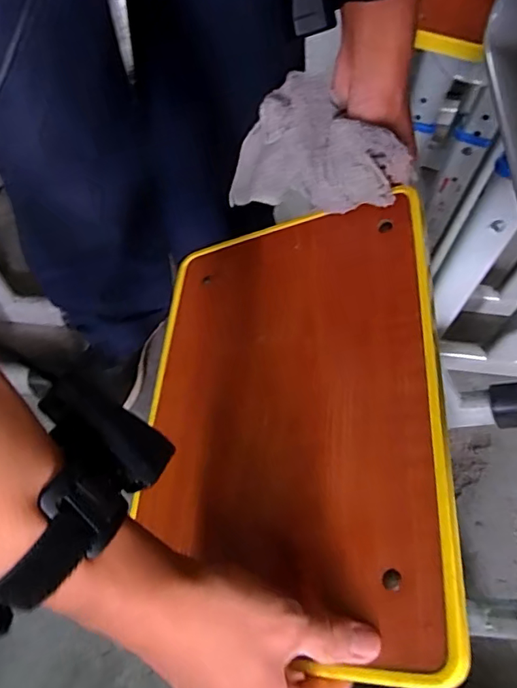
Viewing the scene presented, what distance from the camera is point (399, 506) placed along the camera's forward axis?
0.966ft

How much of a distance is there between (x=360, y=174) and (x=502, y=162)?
242mm

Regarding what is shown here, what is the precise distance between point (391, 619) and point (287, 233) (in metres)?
0.31

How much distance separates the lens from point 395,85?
14.28 inches

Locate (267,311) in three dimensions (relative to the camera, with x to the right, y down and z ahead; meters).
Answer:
(0.008, -0.028, 0.429)

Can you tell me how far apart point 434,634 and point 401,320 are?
0.610 feet

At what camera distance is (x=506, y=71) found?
0.36 metres

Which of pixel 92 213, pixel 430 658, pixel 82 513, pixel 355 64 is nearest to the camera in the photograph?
pixel 82 513

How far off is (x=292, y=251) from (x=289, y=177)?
0.07 meters

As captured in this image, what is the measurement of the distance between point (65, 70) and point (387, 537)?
453mm

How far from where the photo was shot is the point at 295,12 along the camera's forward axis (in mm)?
336

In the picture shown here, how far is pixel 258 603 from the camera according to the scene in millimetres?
246

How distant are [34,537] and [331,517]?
0.595 feet

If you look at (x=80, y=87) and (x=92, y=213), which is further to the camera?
(x=92, y=213)

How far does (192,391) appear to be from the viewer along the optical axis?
0.42 meters

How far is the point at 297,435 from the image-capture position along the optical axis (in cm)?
35.6

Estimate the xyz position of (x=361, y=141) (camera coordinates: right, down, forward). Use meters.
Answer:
(0.073, -0.143, 0.354)

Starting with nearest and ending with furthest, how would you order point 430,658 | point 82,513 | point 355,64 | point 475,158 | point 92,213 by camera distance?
point 82,513 → point 430,658 → point 355,64 → point 92,213 → point 475,158

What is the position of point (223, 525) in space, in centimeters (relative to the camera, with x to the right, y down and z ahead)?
(-2.4, 12.2, 34.2)

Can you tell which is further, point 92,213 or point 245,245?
point 92,213

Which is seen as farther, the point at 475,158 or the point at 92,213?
the point at 475,158

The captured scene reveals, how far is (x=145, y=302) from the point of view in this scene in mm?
773

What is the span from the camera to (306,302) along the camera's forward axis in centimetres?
40.6
